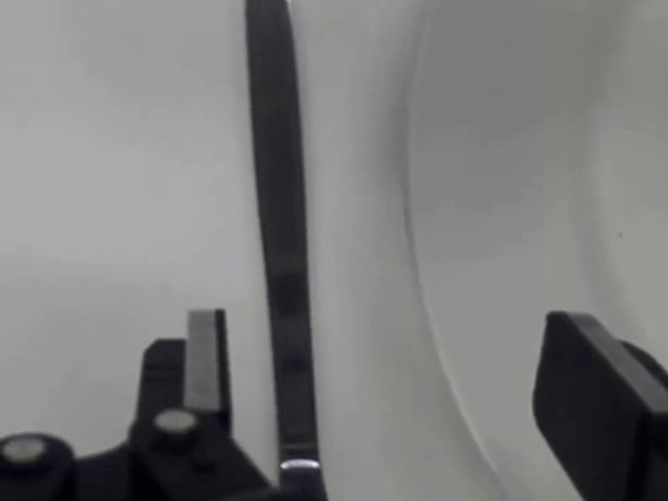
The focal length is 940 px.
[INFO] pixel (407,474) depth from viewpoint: 9 in
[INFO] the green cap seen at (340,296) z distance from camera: no green cap in view
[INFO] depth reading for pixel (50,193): 8 in
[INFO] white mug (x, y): not in the image
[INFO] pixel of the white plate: (518,100)
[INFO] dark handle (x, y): (282,182)
